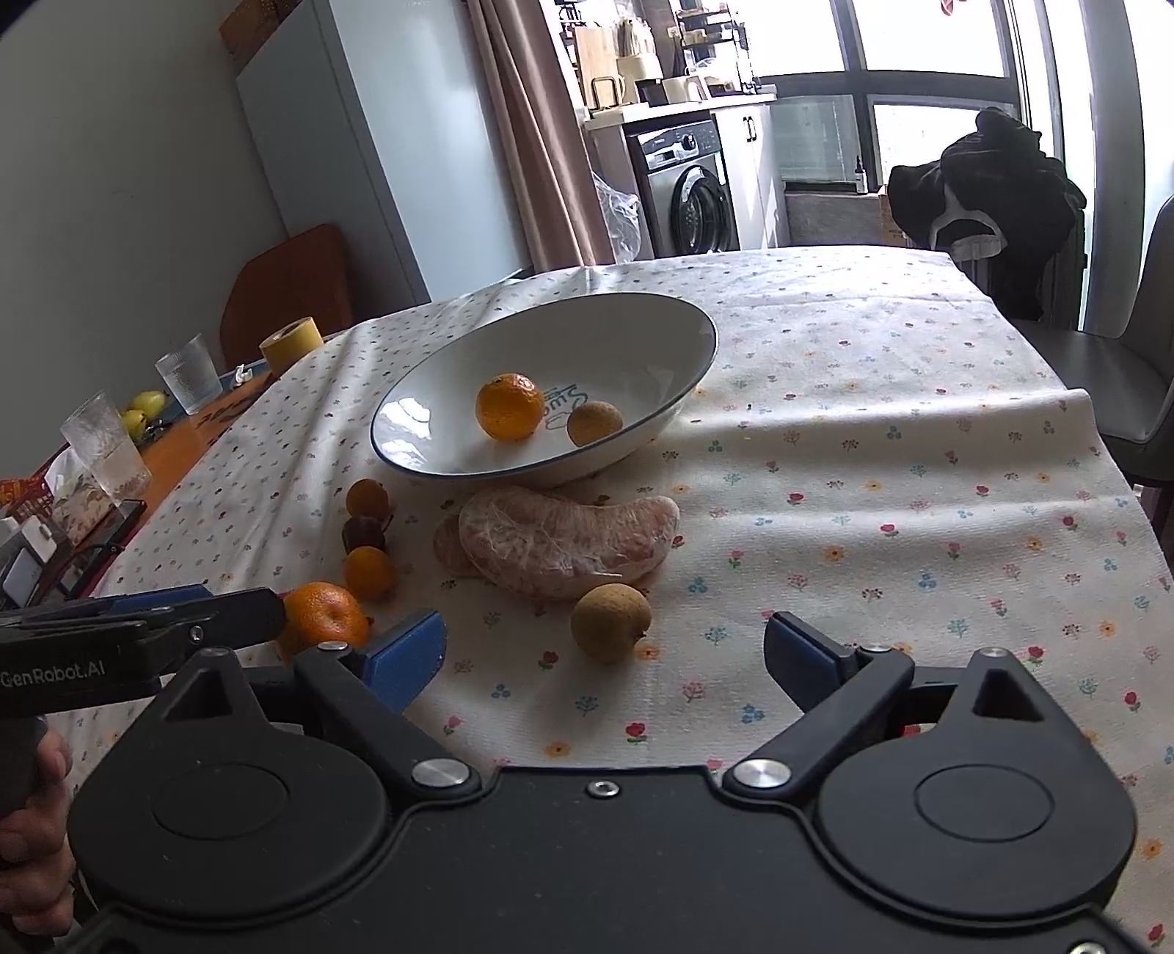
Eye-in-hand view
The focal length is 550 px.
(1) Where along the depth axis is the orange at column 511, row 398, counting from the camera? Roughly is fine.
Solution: 29 centimetres.
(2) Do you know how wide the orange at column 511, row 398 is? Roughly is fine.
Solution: 4 centimetres.
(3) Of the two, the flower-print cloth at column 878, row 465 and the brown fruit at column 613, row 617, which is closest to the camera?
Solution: The brown fruit.
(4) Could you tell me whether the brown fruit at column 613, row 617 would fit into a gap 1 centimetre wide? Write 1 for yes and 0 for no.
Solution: 0
